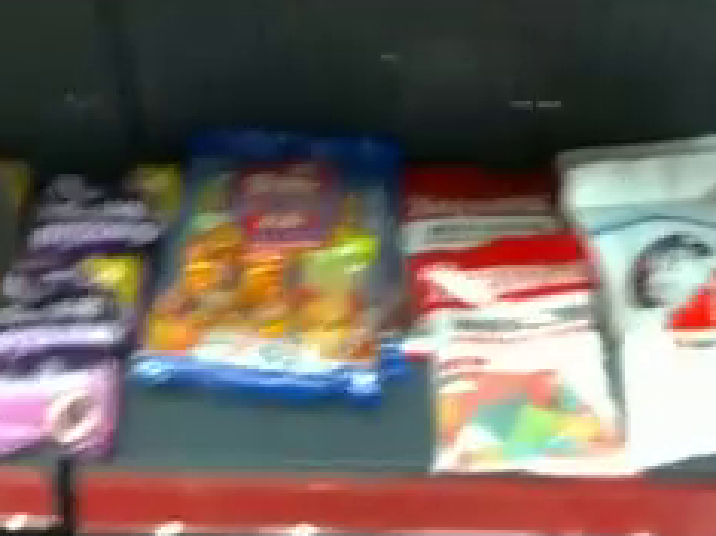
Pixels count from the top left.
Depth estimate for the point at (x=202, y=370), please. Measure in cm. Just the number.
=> 65.1
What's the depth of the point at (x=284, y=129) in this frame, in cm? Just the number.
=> 79.7
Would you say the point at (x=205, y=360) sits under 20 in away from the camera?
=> nope
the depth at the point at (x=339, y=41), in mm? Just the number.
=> 742
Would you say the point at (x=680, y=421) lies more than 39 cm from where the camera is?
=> yep
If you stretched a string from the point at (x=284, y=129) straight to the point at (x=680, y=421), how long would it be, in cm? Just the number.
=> 36.9
